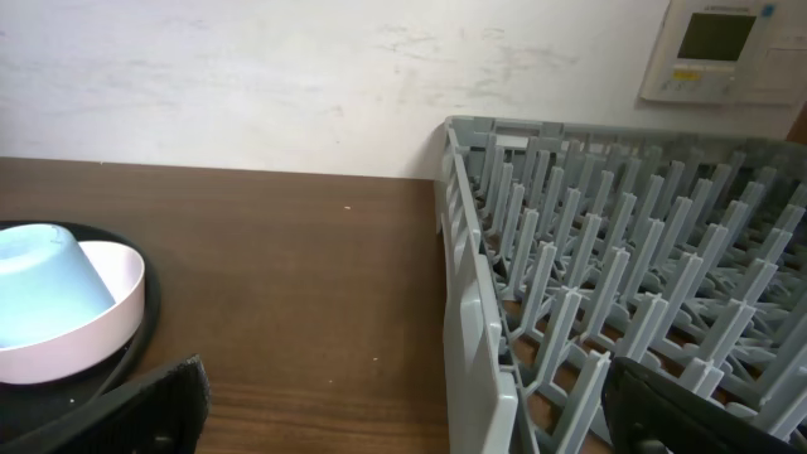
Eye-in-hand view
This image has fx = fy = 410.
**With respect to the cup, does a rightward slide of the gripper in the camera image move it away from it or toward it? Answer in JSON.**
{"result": "away from it"}

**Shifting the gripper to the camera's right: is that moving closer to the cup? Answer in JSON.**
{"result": "no"}

